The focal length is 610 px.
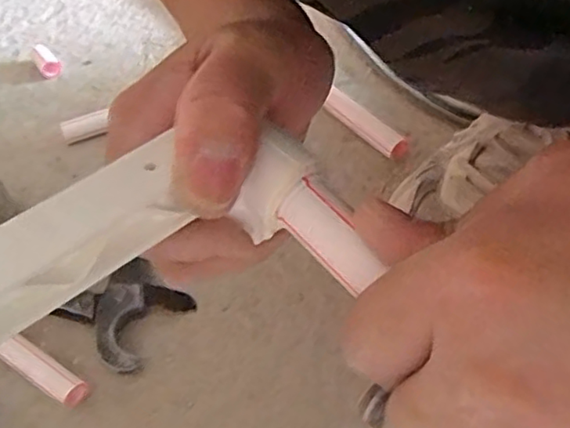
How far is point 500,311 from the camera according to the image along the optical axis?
0.445 feet

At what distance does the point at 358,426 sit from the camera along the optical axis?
383 mm

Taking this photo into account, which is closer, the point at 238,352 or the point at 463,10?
the point at 463,10

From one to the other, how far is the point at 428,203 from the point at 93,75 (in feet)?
1.25

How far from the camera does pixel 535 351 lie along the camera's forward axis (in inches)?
5.23

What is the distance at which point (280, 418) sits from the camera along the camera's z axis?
1.276ft

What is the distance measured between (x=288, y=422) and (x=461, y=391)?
26.6 centimetres

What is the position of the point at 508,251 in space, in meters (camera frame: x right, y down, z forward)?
(0.049, 0.008, 0.139)

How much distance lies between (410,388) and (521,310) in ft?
0.14

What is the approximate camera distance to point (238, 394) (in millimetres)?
401

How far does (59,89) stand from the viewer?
0.62 m

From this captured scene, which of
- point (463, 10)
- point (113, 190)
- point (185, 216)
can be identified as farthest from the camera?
point (463, 10)

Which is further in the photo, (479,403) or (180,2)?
(180,2)

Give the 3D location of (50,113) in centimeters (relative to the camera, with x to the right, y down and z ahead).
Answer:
(-23.3, -10.0, 59.3)

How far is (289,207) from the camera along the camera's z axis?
0.661 feet

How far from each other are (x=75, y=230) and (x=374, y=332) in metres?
0.09

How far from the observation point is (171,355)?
1.373ft

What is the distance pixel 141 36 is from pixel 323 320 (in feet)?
1.33

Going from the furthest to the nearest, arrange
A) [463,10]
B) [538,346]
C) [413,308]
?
[463,10] > [413,308] > [538,346]

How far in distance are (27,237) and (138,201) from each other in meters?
0.04

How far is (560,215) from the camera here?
0.14 metres

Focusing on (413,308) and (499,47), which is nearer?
(413,308)

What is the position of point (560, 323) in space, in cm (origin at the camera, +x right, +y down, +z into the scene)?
(5.8, 2.3, 13.3)
